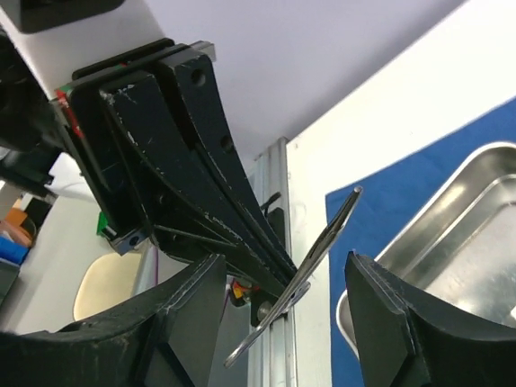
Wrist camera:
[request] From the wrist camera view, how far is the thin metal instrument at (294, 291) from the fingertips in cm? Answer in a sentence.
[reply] Right now, the thin metal instrument at (294, 291) is 3.3cm from the gripper tips.
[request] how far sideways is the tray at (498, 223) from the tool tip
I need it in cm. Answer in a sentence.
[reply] Lining my fingers up with the tray at (498, 223) takes a sideways move of 20.4cm right.
